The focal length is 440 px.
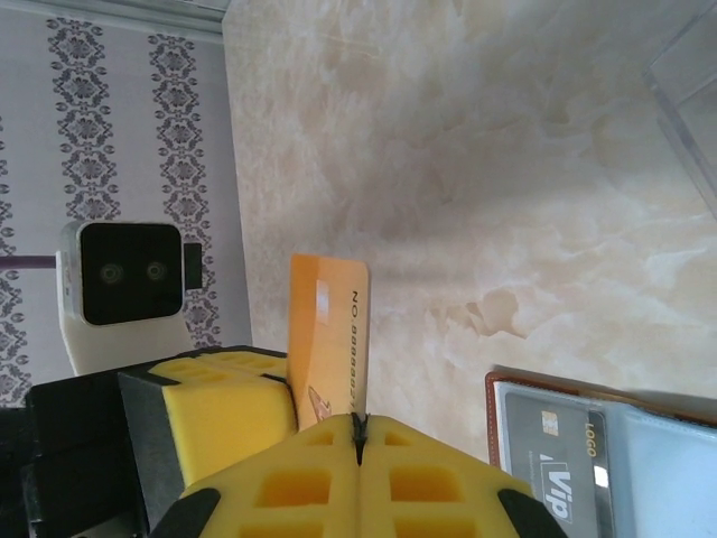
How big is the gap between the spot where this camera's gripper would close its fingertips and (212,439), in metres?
0.057

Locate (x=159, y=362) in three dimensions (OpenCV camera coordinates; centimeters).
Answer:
(-7.7, 3.4, 17.0)

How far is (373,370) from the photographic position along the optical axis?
38.1 centimetres

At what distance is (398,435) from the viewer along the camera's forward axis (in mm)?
80

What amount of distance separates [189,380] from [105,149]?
2.161 ft

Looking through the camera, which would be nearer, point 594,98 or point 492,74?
point 594,98

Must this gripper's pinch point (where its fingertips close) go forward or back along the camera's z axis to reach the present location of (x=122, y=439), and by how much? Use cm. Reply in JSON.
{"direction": "forward", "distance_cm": 7.0}

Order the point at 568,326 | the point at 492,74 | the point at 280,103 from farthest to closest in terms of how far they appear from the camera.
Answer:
the point at 280,103 → the point at 492,74 → the point at 568,326

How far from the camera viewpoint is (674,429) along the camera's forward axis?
0.548ft

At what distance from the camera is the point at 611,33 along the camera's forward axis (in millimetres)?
182

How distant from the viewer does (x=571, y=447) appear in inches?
8.12

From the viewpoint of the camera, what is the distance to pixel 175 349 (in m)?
0.195

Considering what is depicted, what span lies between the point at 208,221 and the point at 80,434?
0.618 metres

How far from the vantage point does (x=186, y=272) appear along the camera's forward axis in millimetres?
201

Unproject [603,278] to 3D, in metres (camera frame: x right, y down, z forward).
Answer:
(0.109, 0.002, 0.196)

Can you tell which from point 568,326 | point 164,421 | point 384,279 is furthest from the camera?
point 384,279

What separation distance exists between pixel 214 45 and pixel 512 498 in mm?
844

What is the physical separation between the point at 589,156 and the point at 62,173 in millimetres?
700

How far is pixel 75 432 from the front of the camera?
0.504ft

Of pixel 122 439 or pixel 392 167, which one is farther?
pixel 392 167

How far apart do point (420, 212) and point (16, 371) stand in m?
0.624

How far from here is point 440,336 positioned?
298mm

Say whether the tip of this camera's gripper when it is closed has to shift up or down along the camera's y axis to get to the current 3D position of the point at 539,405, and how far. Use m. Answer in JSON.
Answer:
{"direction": "down", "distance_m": 0.031}

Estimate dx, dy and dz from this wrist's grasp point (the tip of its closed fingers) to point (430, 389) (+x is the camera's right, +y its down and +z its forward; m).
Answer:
(0.051, 0.047, 0.221)

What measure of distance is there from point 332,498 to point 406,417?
29.7cm

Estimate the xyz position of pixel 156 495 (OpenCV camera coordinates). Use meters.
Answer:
(-0.066, 0.072, 0.142)

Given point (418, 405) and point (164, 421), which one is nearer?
point (164, 421)
